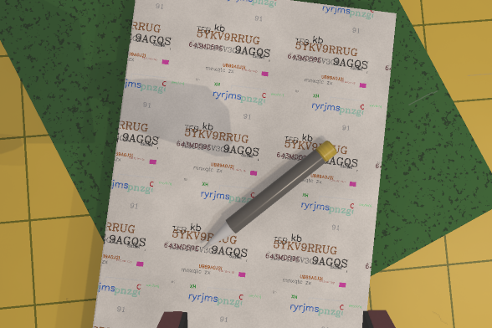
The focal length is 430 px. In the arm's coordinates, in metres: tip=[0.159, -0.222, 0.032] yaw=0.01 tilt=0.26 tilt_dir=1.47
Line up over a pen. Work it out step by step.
Pen: at (274, 192)
Where the gripper would land: (264, 241)
Error right in the picture ≈ 0.006 m
Error up in the picture ≈ 0.032 m
Picture right, in the arm's axes = (cos(yaw), sin(yaw)) = (cos(0.01), sin(0.01)) = (1.000, 0.010)
Picture up, in the arm's axes = (-sin(yaw), cos(yaw)) = (-0.010, 1.000)
Move = error right * picture right + error up * picture up = 0.006 * (1.000, 0.010) + 0.032 * (-0.010, 1.000) = (0.006, 0.032) m
New position = tip + move = (0.159, -0.222) + (0.006, 0.032) = (0.165, -0.190) m
Distance to move = sqrt(0.006^2 + 0.032^2) = 0.033 m
Already lined up (within 0.02 m)? 0.033 >= 0.02, so no
